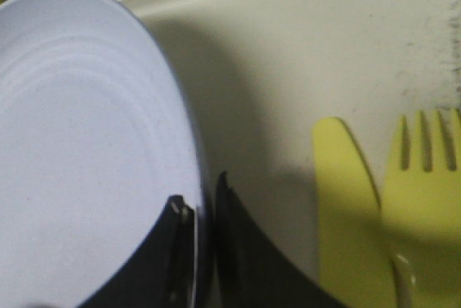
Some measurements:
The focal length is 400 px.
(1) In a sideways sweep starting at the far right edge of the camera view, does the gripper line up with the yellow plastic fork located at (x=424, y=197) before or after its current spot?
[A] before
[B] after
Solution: A
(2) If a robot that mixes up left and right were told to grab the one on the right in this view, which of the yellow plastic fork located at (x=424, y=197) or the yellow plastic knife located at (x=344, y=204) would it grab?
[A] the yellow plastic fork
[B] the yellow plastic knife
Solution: B
